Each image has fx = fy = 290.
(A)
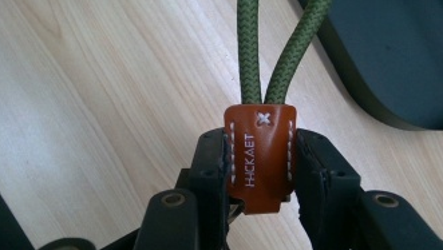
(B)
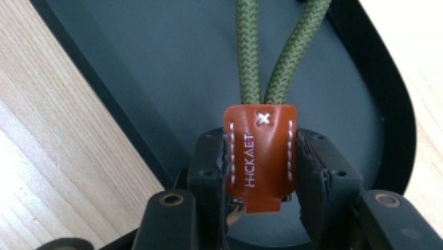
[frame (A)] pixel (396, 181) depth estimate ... 23.9 centimeters
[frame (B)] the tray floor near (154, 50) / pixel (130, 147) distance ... 6.4 centimeters
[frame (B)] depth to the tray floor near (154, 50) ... 18.9 centimeters
